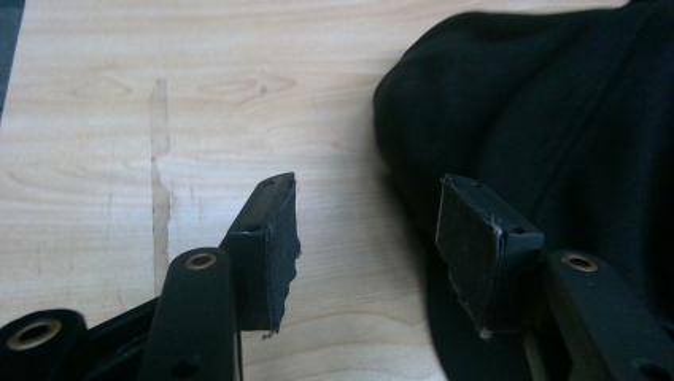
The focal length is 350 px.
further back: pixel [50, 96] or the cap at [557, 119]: pixel [50, 96]
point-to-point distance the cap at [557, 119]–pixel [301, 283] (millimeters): 134
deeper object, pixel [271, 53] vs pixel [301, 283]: pixel [271, 53]
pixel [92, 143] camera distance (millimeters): 191
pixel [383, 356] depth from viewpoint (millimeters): 170
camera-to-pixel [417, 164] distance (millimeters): 154
